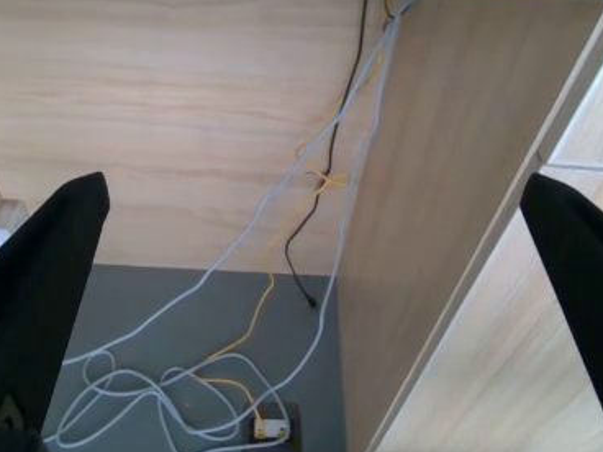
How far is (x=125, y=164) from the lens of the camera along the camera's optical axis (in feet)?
3.534

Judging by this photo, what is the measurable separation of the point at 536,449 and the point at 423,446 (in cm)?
17.2

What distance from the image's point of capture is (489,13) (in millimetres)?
538

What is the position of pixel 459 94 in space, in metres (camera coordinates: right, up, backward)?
(0.174, 0.143, -0.600)

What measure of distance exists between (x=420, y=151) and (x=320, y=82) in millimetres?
291

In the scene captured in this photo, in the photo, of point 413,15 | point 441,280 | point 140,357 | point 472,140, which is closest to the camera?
point 472,140

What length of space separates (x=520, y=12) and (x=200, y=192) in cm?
77.6

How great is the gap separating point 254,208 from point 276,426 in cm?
44.2

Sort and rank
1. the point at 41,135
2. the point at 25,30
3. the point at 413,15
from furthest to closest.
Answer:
the point at 41,135
the point at 25,30
the point at 413,15

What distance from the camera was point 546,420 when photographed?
768mm

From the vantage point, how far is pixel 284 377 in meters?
1.170

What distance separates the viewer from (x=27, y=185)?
111.8 centimetres

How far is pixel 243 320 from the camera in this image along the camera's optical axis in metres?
1.234

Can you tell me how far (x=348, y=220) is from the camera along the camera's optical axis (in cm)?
117.5

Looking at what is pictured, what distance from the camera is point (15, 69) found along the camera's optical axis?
36.17 inches

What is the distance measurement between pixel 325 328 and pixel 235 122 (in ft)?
1.684

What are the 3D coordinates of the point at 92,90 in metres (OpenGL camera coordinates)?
(-0.364, 0.237, -0.952)

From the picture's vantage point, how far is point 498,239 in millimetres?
486

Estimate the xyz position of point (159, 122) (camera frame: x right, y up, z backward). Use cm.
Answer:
(-25.7, 19.1, -100.2)

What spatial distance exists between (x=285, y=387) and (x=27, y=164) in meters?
0.693

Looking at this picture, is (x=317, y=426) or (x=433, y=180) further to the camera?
(x=317, y=426)

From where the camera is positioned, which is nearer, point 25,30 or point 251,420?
point 25,30

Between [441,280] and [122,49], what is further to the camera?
[122,49]
